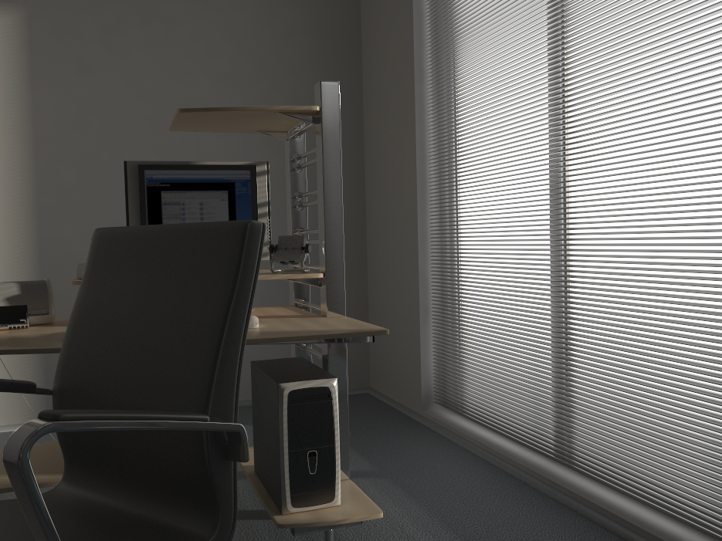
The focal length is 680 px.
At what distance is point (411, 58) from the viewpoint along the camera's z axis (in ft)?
12.2

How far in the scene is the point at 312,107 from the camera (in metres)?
2.38

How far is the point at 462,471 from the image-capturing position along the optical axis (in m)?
2.93

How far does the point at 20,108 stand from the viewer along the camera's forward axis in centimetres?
376

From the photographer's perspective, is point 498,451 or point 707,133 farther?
point 498,451

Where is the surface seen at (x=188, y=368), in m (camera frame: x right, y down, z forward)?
(-0.31, 0.17, 1.22)

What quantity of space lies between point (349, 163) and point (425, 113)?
837mm

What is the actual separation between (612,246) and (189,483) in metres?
1.88

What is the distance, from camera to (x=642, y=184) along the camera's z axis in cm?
222

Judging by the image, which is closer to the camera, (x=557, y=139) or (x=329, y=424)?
(x=329, y=424)

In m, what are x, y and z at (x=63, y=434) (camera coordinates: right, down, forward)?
(-0.62, 0.34, 1.43)

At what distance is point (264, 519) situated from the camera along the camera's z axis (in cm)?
248

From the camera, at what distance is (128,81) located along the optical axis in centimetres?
394

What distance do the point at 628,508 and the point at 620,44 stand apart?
5.23ft

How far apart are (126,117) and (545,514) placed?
306 cm

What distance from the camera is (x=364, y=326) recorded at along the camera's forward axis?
216 centimetres

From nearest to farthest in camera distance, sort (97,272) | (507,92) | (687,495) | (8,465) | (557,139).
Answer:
(8,465) → (97,272) → (687,495) → (557,139) → (507,92)

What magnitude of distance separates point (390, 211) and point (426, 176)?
16.7 inches

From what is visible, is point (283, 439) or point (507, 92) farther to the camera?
point (507, 92)

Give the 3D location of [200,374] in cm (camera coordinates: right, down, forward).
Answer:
(-28, 18, 119)

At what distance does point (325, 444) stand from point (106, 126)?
258 cm

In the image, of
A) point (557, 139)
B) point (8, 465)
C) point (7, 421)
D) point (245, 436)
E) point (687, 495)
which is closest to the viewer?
point (8, 465)

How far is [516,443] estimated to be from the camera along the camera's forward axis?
3.14 m
